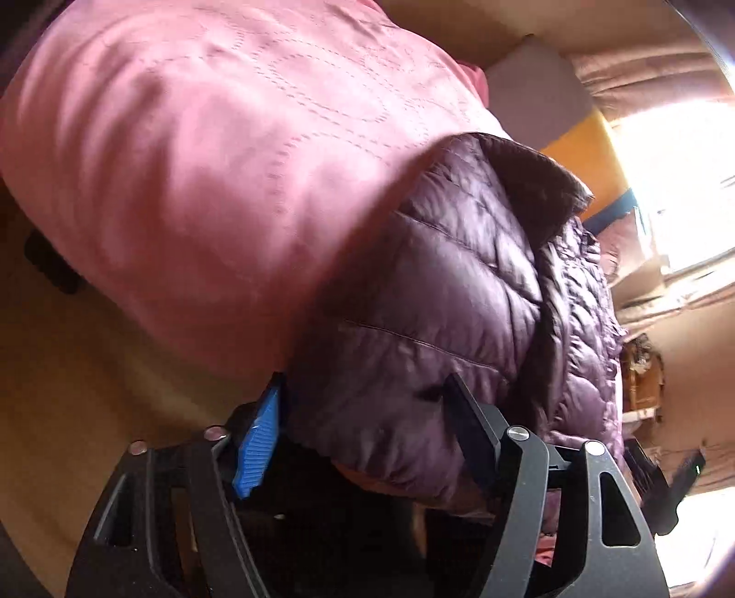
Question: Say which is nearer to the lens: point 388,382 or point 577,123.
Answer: Point 388,382.

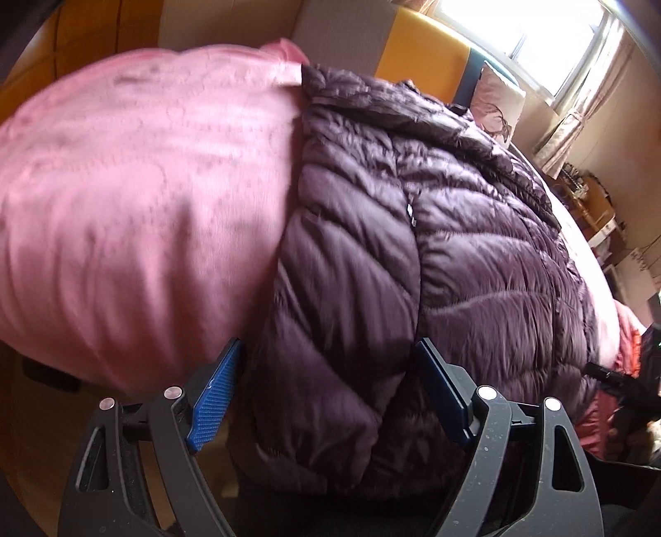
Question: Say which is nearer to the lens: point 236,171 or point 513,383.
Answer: Point 513,383.

